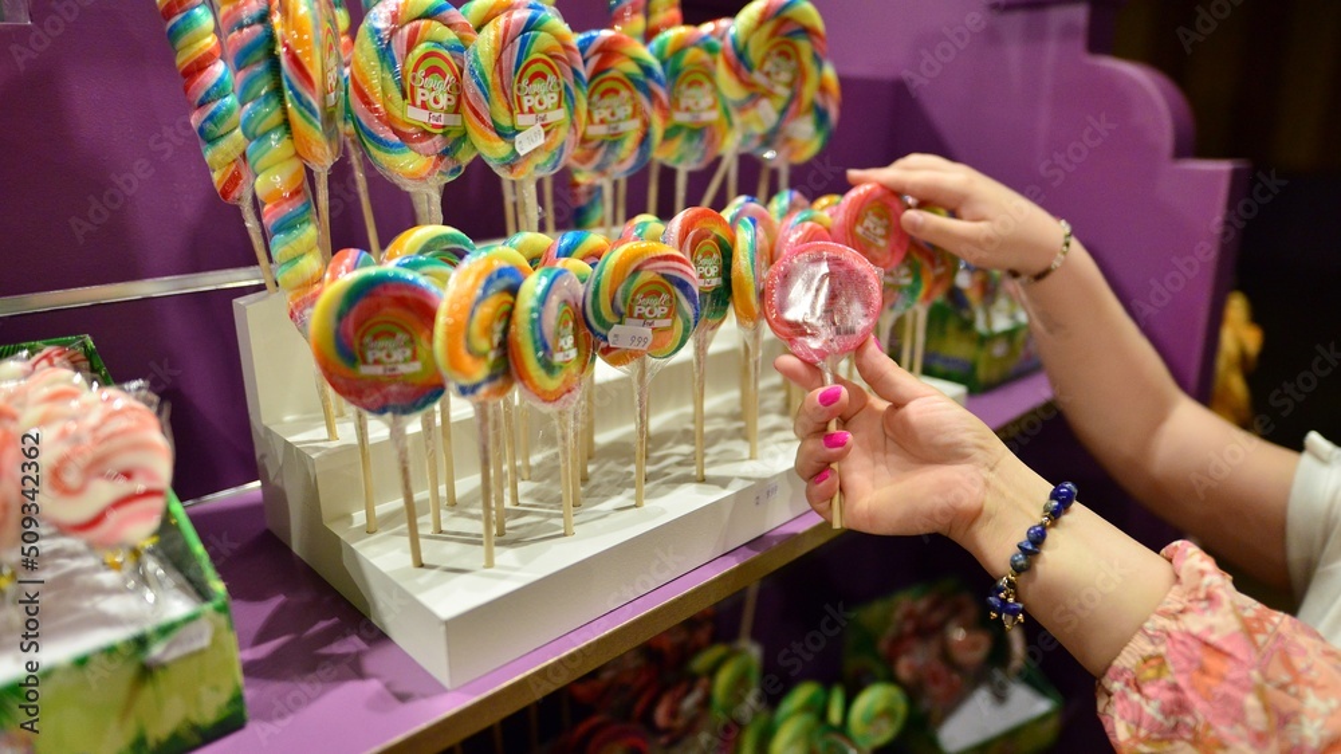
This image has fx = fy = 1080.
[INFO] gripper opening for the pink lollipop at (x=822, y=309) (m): 0.057
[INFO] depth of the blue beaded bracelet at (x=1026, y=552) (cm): 51.9
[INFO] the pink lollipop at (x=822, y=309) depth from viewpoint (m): 0.543
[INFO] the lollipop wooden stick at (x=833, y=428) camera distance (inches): 22.0
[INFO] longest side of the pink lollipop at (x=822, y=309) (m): 0.145
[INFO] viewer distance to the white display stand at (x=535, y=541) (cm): 50.5
